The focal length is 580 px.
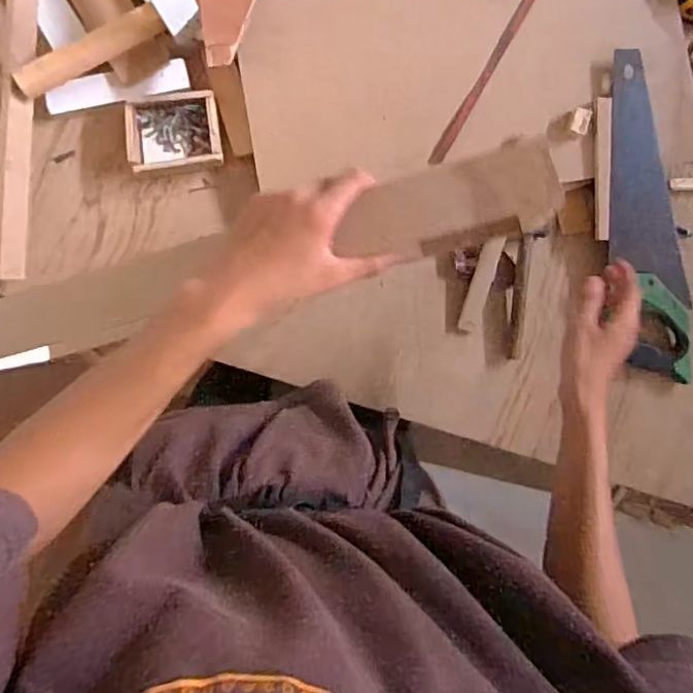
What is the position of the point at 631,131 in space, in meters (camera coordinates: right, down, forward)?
(0.378, -0.284, 0.694)

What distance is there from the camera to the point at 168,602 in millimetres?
327

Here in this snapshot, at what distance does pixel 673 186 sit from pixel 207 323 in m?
0.696

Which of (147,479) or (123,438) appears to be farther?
(147,479)

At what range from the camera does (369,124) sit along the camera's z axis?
28.03 inches

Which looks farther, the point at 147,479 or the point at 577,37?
the point at 577,37

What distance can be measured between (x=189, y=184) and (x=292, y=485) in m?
0.424

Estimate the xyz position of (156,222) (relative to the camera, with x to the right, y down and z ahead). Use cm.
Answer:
(-24.5, -16.8, 75.4)

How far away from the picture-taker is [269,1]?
656 millimetres

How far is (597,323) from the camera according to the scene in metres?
0.553

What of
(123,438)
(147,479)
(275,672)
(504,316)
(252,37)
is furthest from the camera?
(504,316)

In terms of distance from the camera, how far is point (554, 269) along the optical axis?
29.80 inches

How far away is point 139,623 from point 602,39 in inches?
30.60

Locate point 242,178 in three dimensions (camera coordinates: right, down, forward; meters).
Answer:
(-0.137, -0.228, 0.751)

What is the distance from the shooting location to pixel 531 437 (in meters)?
0.774

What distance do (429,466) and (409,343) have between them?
1.735ft

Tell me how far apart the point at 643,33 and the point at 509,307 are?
41.0 cm

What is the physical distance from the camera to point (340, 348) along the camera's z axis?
2.520ft

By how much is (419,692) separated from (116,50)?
721 mm

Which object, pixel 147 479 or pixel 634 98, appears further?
pixel 634 98

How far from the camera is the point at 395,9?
0.682 m

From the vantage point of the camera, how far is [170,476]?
0.558 meters

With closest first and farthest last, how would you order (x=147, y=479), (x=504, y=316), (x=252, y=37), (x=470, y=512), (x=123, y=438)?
(x=123, y=438) < (x=147, y=479) < (x=252, y=37) < (x=504, y=316) < (x=470, y=512)
